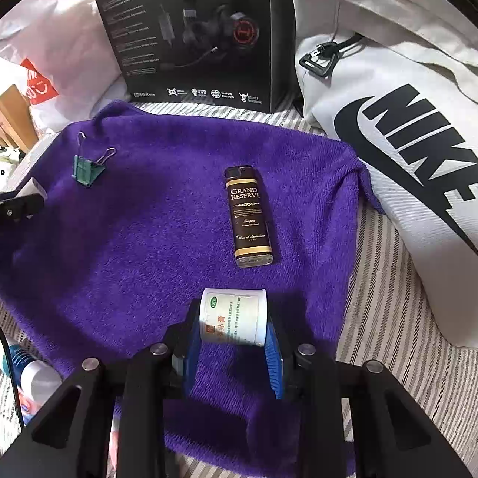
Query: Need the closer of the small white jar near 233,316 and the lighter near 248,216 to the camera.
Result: small white jar
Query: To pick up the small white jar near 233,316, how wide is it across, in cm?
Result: 3.2
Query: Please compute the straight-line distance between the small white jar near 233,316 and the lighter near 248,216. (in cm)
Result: 7.0
